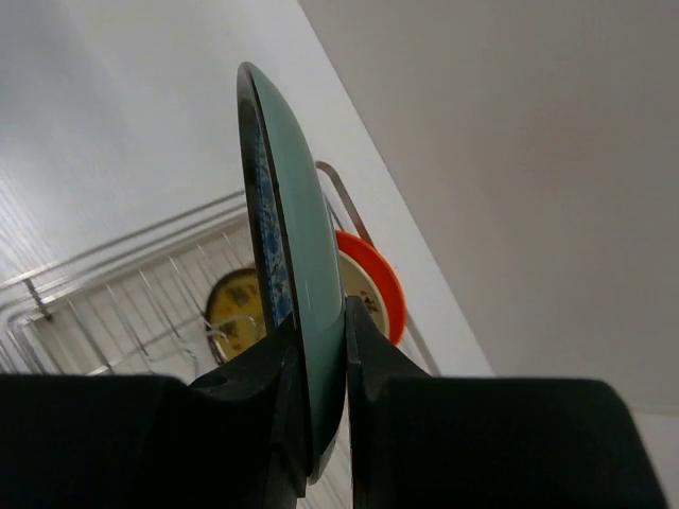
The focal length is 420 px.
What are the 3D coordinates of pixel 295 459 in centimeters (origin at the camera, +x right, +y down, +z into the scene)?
(-1.1, 4.5, 8.9)

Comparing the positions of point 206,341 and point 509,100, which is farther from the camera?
point 509,100

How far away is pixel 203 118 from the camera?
1.625ft

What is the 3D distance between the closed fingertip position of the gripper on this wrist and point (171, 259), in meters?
0.323

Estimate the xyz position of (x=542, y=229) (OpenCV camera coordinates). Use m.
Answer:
(0.245, -0.028, 0.525)

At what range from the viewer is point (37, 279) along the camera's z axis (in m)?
0.375

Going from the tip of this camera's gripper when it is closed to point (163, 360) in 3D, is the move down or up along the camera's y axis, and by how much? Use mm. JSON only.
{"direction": "down", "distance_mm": 85}

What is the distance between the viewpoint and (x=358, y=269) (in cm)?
36.4

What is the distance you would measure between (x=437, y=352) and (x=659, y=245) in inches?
12.20

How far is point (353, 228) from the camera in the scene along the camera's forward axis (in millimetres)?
581

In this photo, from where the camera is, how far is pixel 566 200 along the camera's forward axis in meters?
0.488

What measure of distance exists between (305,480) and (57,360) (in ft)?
1.170

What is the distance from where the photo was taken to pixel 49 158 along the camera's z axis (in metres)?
0.400

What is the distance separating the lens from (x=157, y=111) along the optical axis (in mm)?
466

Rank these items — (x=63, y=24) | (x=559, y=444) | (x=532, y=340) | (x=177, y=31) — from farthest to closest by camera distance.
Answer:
(x=532, y=340), (x=177, y=31), (x=63, y=24), (x=559, y=444)

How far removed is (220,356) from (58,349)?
138mm

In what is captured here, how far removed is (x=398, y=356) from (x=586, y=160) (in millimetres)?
457

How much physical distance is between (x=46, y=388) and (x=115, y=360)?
40.0 cm

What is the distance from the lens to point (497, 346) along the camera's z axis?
66.8cm

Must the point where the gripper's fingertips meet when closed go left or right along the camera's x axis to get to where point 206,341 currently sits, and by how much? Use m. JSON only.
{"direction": "left", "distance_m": 0.138}

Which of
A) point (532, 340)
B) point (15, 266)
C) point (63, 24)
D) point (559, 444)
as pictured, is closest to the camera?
point (559, 444)

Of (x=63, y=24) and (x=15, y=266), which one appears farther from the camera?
(x=63, y=24)

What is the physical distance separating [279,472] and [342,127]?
0.583 m

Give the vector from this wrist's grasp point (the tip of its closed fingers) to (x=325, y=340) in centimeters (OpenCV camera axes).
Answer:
(0.0, 0.3, -4.6)

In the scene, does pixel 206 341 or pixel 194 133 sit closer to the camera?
pixel 206 341

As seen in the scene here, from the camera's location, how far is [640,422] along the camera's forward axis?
52.8 centimetres

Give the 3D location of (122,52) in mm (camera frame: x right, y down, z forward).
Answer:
(-252, -222, 459)
